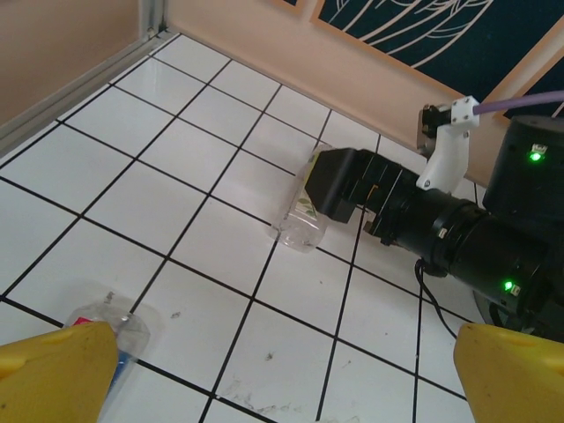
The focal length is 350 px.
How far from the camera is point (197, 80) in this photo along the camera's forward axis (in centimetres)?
55.4

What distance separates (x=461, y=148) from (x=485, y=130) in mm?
399

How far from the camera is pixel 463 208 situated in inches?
10.09

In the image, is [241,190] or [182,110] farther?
[182,110]

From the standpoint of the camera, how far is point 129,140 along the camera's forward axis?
1.440 feet

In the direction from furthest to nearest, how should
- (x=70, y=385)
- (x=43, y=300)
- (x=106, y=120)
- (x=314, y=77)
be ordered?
1. (x=314, y=77)
2. (x=106, y=120)
3. (x=43, y=300)
4. (x=70, y=385)

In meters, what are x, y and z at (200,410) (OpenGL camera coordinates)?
(-0.068, -0.168, -0.296)

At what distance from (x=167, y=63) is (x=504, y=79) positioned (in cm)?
53.6

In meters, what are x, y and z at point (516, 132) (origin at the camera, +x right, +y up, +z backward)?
(0.139, 0.047, -0.202)

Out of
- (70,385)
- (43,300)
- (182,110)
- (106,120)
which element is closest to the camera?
(70,385)

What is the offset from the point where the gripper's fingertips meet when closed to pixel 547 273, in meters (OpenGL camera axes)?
(0.159, -0.002, -0.114)

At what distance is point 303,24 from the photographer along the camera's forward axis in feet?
1.908

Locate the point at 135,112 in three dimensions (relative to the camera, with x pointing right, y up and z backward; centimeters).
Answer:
(-19.7, 13.7, -47.1)

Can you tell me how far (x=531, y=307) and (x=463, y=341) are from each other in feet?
0.529

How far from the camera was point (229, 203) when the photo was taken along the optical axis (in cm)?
43.4

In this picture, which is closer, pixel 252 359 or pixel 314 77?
pixel 252 359

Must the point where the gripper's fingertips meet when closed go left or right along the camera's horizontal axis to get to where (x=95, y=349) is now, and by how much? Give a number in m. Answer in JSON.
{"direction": "left", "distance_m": 0.047}

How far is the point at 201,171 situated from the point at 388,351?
1.016 feet

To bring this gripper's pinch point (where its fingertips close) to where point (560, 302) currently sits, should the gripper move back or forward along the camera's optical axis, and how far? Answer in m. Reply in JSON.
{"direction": "forward", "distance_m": 0.099}

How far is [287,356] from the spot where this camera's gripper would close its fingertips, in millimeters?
275

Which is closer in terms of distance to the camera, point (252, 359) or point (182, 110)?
point (252, 359)

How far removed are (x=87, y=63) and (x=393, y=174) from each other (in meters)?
0.496

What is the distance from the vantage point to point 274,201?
459 millimetres

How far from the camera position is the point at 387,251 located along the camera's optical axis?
47.2 cm

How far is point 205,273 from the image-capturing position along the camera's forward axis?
370mm

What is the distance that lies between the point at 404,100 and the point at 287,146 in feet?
0.814

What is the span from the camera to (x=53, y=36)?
0.449m
